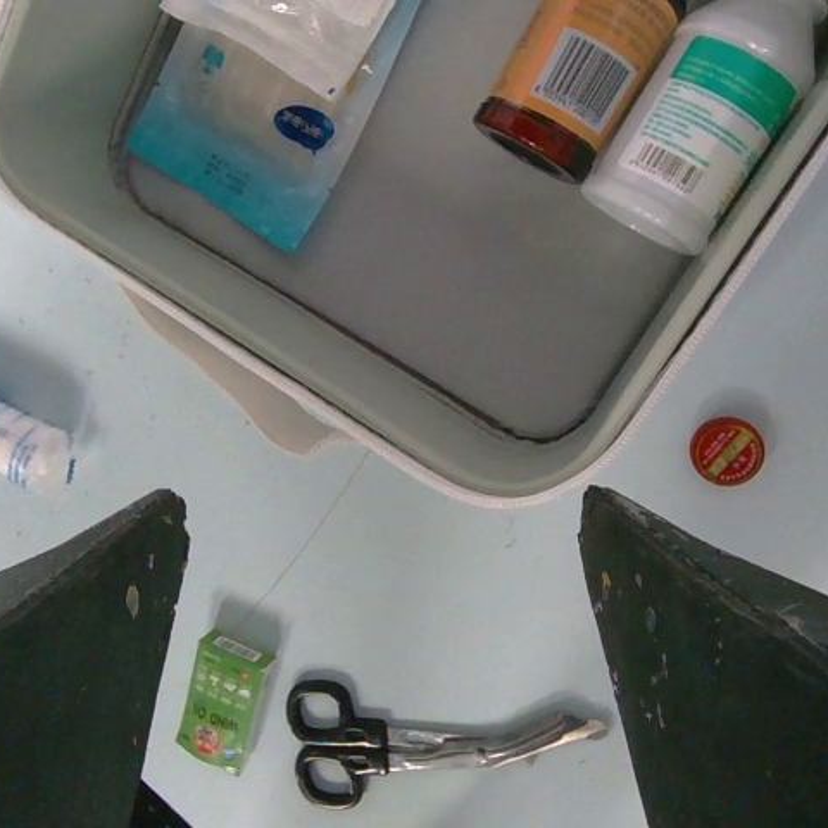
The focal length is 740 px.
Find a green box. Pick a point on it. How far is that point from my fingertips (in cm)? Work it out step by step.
Where the fingertips would meet: at (380, 502), depth ≈ 14.9 cm
Green box: at (233, 664), depth ≈ 34.0 cm
Forward = object depth - fingertip depth = 34.0 - 14.9 = 19.1 cm
Right of the fingertips ≈ -6.8 cm
Down from the fingertips ≈ 9.6 cm
Distance = √(forward² + right² + down²) = √(19.1² + (-6.8)² + 9.6²) = 22.4 cm
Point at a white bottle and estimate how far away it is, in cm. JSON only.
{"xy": [730, 81], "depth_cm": 22.2}
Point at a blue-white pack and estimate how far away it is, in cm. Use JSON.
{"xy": [238, 130], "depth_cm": 30.7}
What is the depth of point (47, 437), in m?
0.35
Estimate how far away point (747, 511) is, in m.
0.28
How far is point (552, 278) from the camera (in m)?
0.29
